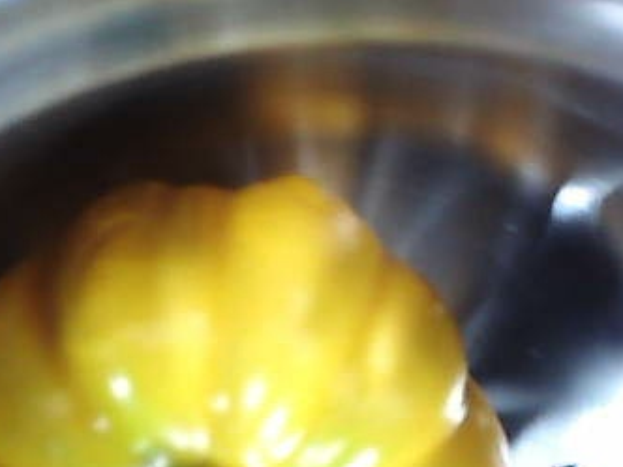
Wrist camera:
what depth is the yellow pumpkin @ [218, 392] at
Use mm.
Roughly 90 mm.
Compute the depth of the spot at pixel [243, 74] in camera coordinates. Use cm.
Roughly 11.5 cm.
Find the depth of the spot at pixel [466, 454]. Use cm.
Roughly 10.0 cm.
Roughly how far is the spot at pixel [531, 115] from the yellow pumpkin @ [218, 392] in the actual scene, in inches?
Roughly 2.7 in.
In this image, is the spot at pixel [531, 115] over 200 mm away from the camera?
No.
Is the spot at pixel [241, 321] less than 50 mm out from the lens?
No.
